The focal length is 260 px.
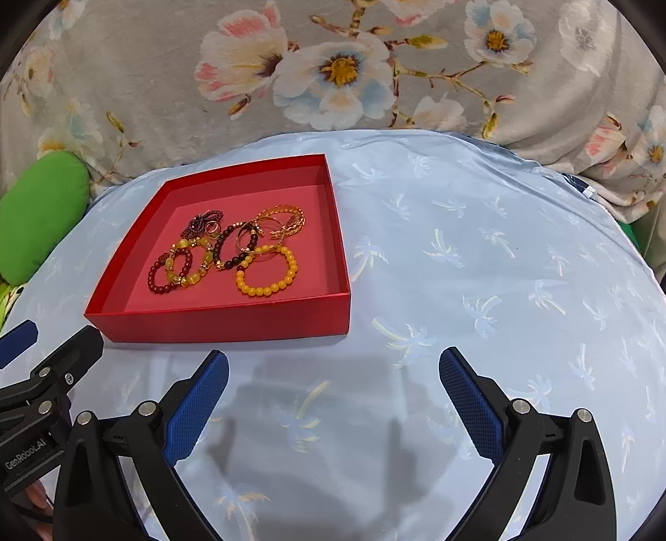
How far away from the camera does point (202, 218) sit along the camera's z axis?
0.292 metres

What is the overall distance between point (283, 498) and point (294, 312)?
0.411 feet

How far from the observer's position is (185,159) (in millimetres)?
470

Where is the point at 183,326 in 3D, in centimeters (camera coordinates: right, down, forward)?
(-11.1, 4.1, 16.8)

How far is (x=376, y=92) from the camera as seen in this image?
0.401m

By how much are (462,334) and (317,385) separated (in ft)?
0.398

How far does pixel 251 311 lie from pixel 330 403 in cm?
8.0

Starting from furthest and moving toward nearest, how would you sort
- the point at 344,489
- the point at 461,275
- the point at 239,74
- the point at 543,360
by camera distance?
the point at 239,74
the point at 461,275
the point at 543,360
the point at 344,489

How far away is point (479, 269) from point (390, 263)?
0.095 metres

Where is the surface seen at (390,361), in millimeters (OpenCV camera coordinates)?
(41, 66, 178)

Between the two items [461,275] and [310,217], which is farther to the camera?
[310,217]

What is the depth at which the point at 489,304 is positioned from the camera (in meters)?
0.209

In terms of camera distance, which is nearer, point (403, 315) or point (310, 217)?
point (403, 315)

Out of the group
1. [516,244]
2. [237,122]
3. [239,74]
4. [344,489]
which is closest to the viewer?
[344,489]

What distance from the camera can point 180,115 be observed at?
38.2 centimetres

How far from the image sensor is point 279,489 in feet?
0.386

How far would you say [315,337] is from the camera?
0.194 meters

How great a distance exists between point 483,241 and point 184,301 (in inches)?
12.91

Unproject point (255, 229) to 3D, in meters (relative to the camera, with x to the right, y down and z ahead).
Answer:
(-0.087, -0.047, 0.284)

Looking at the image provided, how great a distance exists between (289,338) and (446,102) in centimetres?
50.7

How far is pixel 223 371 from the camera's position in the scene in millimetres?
96

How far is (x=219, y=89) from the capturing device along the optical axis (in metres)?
0.359

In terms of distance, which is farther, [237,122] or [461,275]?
[237,122]
